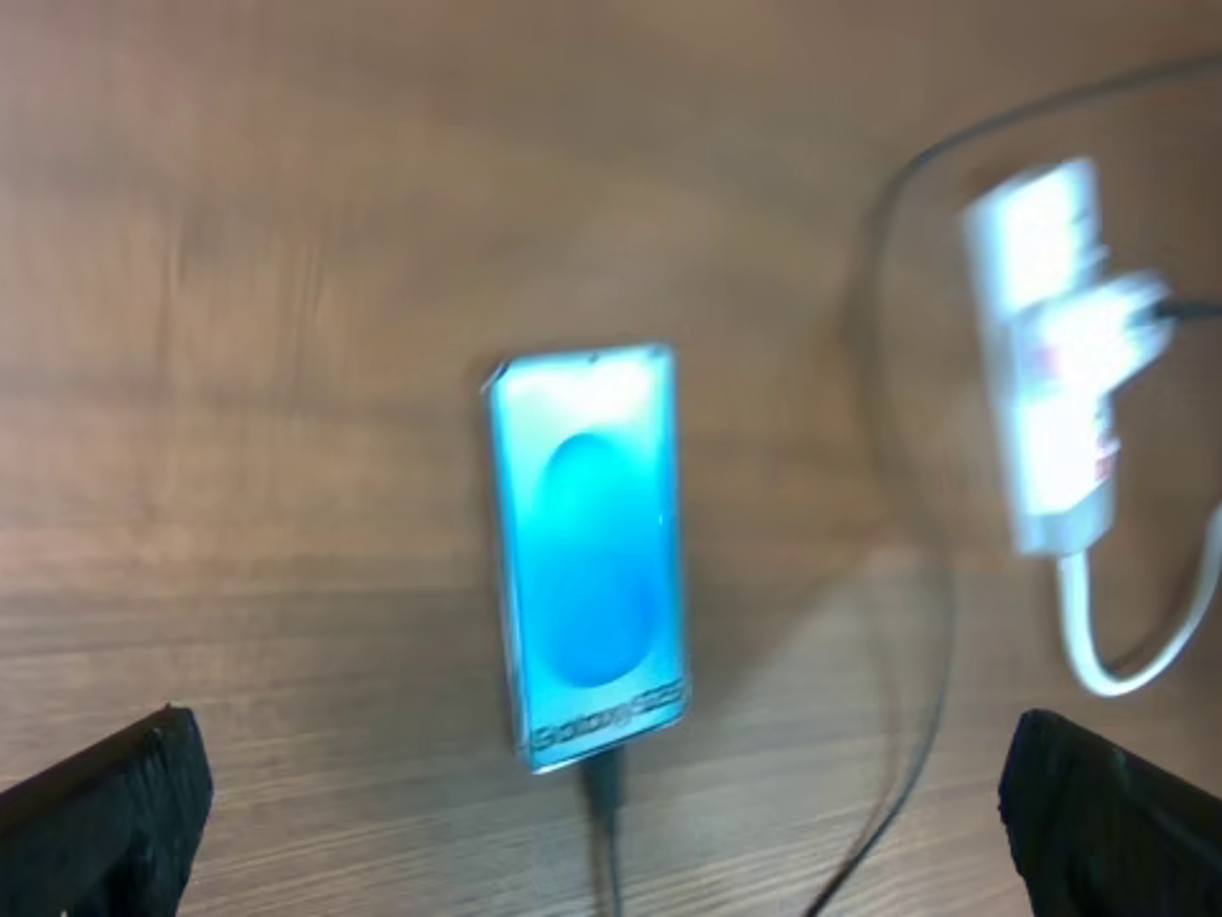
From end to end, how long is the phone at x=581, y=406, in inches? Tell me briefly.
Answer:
5.8 in, roughly.
